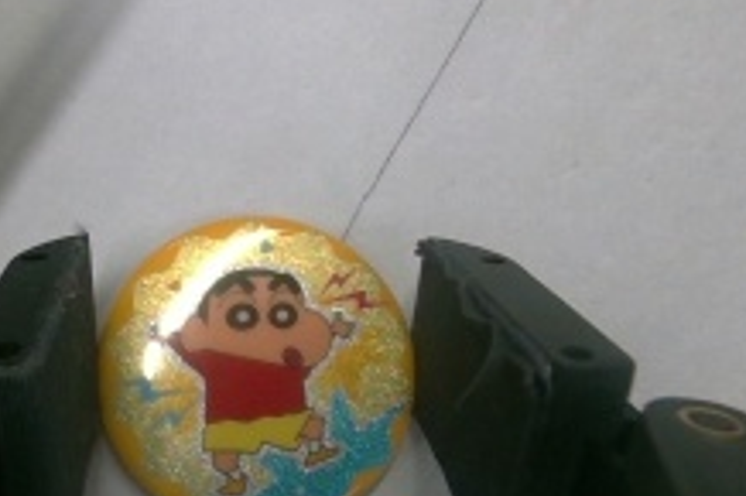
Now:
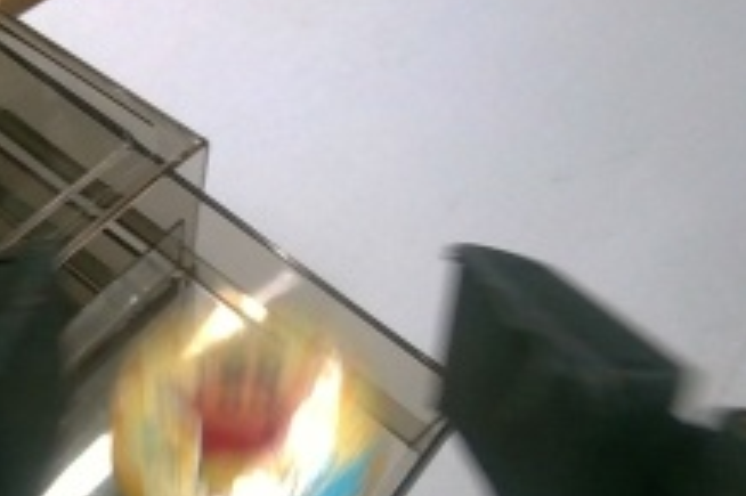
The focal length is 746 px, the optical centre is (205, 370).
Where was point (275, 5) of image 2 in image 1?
out of view
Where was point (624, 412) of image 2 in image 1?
on the gripper
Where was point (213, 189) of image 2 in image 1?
out of view
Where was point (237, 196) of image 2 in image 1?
out of view
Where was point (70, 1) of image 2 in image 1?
out of view
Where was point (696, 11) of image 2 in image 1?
out of view
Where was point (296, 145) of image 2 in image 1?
out of view
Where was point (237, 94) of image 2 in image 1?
out of view
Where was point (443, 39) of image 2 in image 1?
out of view
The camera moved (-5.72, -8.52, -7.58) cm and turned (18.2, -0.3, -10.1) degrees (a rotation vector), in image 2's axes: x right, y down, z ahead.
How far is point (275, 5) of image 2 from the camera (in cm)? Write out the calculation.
In image 1: out of view, so can't triangulate
Depth ≈ 32.6 cm
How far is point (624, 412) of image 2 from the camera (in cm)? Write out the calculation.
In image 1: it moves with the camera, so can't triangulate
Depth ≈ 7.0 cm
